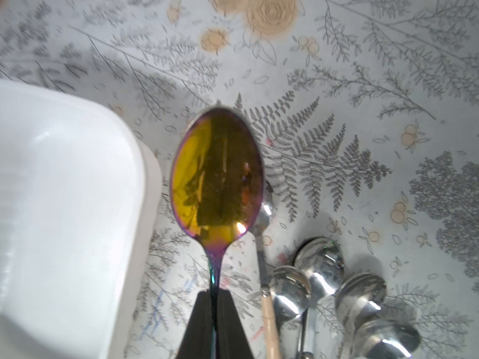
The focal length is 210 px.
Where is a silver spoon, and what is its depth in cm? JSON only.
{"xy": [289, 281], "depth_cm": 16.4}
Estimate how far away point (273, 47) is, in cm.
17.8
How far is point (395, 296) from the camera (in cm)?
17.1
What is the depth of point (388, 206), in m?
0.170
